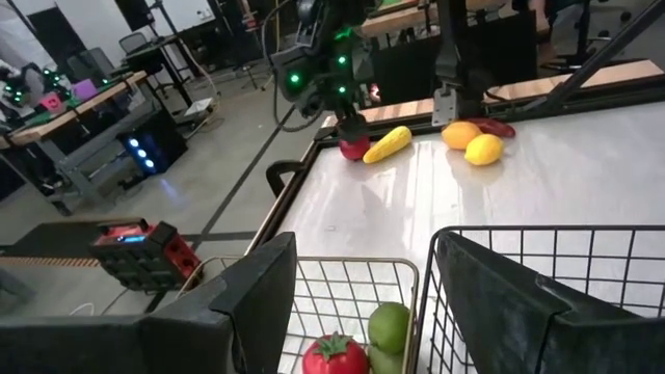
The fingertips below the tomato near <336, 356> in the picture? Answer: No.
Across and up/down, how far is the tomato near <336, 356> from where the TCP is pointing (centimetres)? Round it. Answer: Left by 1 cm; down by 22 cm.
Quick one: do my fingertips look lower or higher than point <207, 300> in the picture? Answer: Higher.
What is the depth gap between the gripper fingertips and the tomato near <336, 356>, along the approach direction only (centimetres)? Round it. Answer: Around 16 cm.
